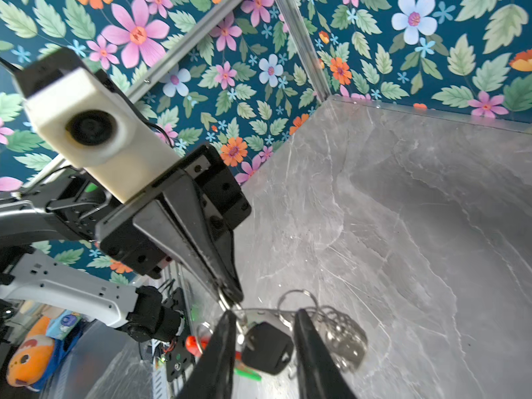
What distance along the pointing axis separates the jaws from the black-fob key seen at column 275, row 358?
Moving straight along its axis, the tool tip reaches the level of the black-fob key seen at column 275, row 358 after 0.009 metres.

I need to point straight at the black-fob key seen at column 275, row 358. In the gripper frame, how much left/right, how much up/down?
Aligning the claw with the black-fob key seen at column 275, row 358 in the end effector's frame takes 0.008 metres right and 0.043 metres down.

